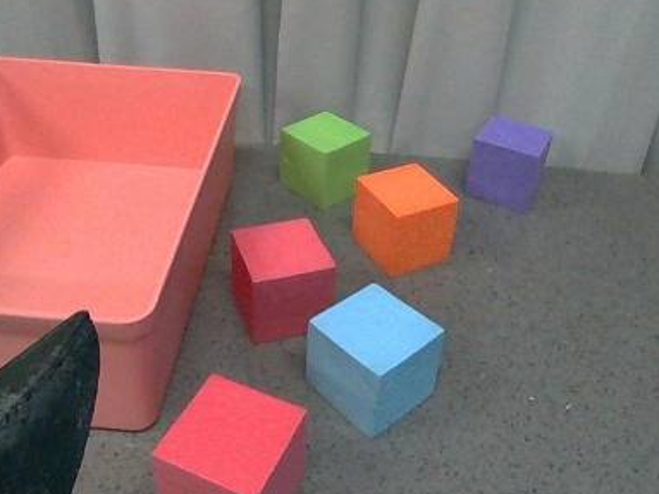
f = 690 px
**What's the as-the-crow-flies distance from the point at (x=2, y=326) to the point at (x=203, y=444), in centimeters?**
approximately 12.2 cm

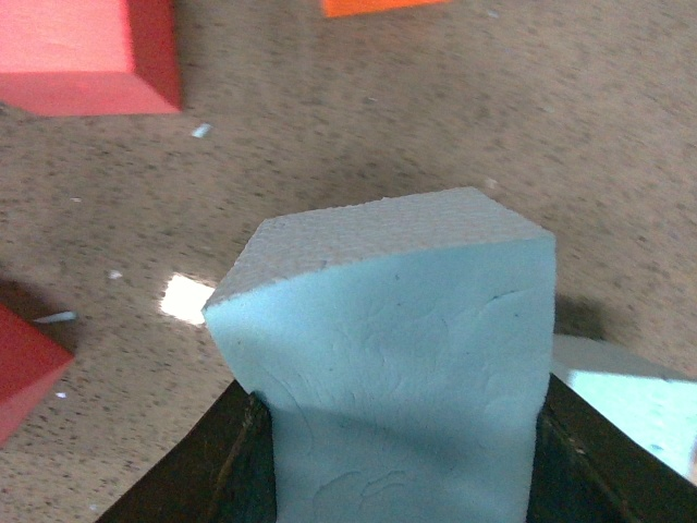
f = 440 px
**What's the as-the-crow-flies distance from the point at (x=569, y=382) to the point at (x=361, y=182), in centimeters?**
approximately 11.9 cm

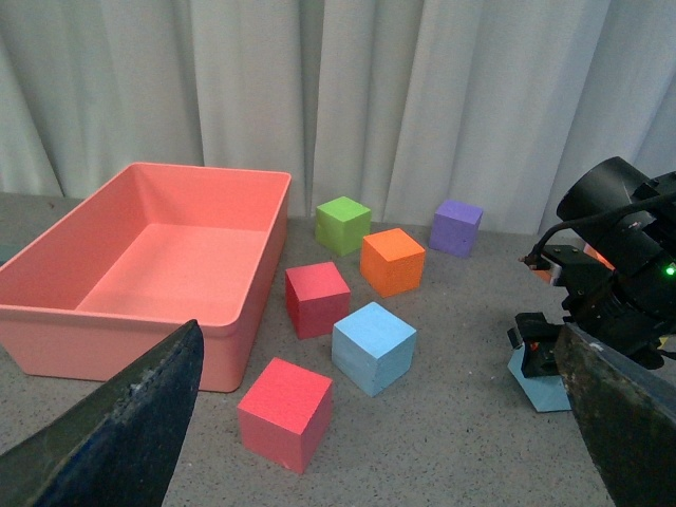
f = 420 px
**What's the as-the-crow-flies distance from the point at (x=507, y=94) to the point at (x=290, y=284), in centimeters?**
approximately 41.1 cm

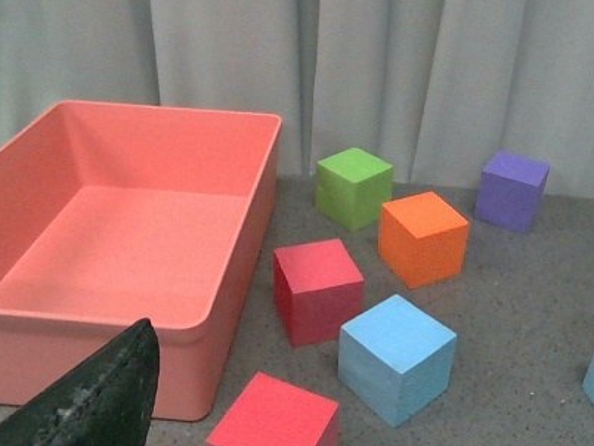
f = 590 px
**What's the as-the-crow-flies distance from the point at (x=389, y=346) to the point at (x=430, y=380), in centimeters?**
approximately 4.4 cm

